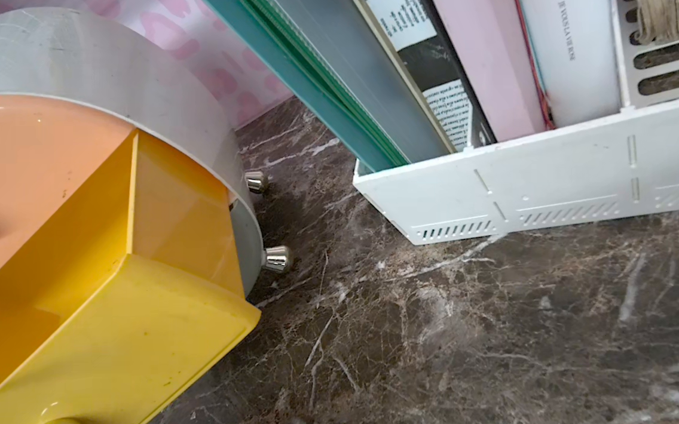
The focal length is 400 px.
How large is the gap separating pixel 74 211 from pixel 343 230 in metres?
0.198

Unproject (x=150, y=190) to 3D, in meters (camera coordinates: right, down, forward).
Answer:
(-0.104, -0.010, 0.253)

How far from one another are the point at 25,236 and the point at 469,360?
0.297 meters

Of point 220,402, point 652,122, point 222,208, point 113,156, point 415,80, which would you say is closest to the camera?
point 652,122

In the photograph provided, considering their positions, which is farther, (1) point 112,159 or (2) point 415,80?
(1) point 112,159

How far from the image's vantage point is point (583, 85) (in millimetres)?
238

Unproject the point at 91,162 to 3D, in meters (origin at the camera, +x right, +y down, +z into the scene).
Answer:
(-0.149, -0.027, 0.283)

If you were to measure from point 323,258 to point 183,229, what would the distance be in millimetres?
156

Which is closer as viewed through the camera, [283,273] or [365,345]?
[365,345]

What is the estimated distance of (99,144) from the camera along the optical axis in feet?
0.913

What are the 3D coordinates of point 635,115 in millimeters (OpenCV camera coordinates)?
(137, -42, 168)

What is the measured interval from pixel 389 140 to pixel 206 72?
430 millimetres

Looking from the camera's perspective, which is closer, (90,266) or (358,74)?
(358,74)

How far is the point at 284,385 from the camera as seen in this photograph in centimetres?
34.4

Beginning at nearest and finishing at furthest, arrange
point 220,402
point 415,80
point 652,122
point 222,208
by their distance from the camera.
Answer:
1. point 652,122
2. point 415,80
3. point 222,208
4. point 220,402

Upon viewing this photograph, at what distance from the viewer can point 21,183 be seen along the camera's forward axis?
27.9cm

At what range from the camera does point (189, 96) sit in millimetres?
376

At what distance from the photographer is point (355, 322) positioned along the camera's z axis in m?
0.328

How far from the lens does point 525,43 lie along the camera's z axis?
22.0 centimetres

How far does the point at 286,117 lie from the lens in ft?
1.824

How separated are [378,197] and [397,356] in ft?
0.363

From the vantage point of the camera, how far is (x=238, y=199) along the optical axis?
335 mm

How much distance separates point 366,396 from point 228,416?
0.477ft
